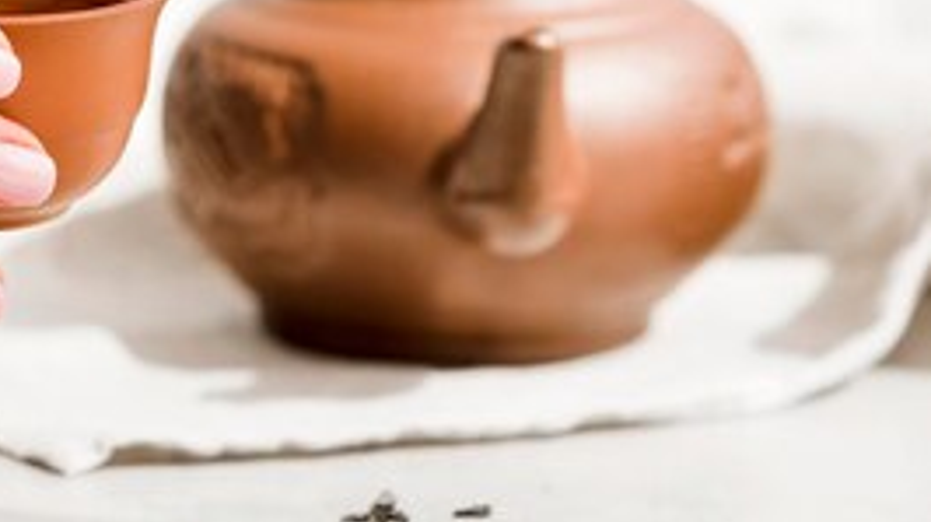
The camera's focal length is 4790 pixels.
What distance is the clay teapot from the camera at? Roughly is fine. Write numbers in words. Eighty-eight centimetres.
